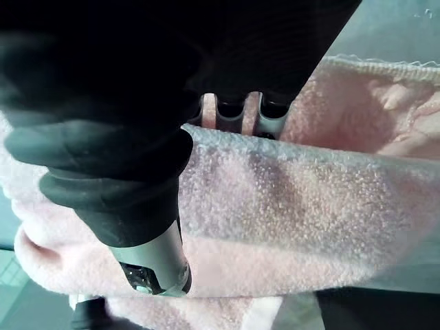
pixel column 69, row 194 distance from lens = 6.0 cm
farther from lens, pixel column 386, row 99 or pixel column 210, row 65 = pixel column 386, row 99
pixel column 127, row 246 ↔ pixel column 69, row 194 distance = 2.3 cm
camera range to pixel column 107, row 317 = 19.2 cm
